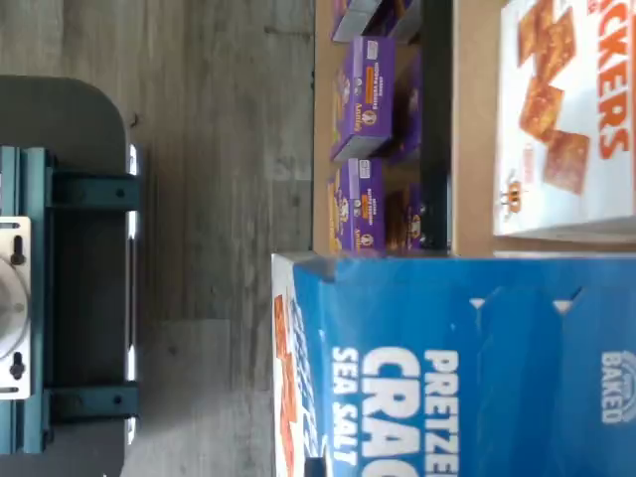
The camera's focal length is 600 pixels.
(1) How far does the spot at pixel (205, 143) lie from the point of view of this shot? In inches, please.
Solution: around 41.5 inches
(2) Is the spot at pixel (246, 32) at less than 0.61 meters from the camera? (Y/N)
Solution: N
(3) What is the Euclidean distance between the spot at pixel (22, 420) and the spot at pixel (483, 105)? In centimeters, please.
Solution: around 54.6 centimeters
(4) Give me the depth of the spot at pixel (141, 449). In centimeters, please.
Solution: around 101.2 centimeters
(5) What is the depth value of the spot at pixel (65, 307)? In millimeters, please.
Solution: around 690 millimeters
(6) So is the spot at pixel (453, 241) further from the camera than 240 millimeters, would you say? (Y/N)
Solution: Y
